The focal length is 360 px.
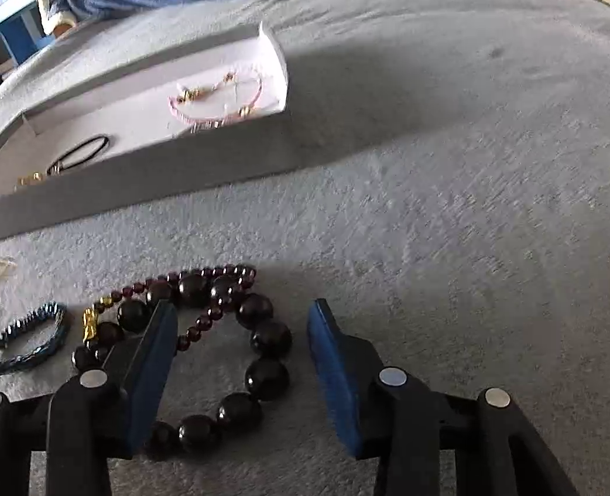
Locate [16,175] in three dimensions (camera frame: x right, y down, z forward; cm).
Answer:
(-27.3, -6.7, 25.9)

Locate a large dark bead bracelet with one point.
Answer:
(269, 378)

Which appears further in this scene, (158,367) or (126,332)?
(126,332)

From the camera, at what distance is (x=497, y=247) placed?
5.48 inches

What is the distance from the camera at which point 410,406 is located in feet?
0.24

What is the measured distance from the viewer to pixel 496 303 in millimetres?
123

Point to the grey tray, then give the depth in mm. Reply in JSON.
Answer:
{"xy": [126, 196], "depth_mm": 186}

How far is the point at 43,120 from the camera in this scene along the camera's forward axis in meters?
0.30

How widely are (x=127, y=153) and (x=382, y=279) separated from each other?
0.14 metres

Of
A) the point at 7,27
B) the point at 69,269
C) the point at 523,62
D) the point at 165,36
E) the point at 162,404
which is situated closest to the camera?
the point at 162,404

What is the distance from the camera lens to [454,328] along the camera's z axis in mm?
121

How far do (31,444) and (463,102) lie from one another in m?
0.27

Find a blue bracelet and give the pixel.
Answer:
[20,348]

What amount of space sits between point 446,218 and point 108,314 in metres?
0.16

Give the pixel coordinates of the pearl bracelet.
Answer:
(0, 270)

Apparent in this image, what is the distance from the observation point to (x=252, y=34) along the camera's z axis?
0.953 feet

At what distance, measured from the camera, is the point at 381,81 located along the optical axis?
25.0 cm

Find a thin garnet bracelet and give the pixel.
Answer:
(211,278)

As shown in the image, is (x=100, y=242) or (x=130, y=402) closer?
(x=130, y=402)

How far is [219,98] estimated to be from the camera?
26.4cm

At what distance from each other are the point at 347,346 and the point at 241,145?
0.387 ft

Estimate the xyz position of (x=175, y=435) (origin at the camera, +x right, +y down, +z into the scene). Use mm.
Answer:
(-39, 63, 101)
